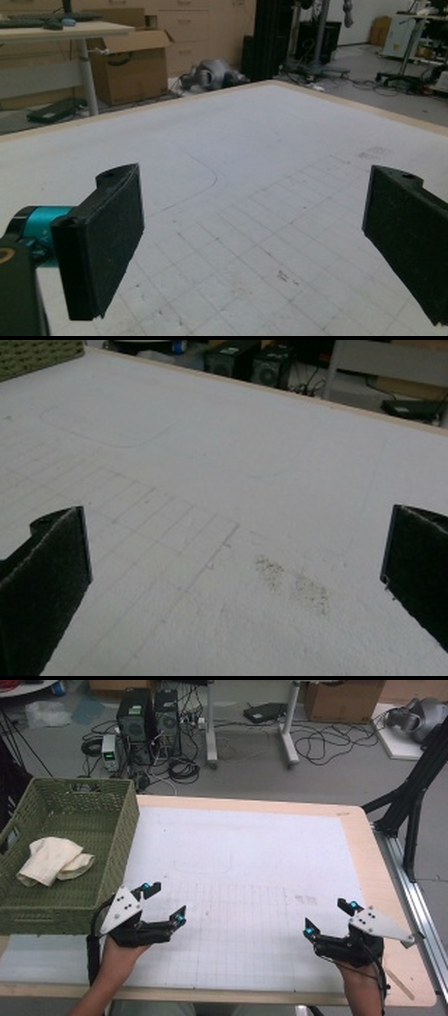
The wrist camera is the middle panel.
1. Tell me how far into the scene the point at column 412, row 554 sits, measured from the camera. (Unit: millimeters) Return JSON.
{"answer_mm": 90}
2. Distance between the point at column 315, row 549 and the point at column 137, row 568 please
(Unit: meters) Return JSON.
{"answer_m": 0.121}
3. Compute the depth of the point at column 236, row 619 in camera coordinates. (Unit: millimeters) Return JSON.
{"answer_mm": 193}
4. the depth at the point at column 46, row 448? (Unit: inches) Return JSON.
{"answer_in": 12.5}
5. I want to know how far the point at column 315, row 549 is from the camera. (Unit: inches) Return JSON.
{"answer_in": 9.5}
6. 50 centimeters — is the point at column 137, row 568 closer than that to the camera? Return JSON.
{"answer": true}
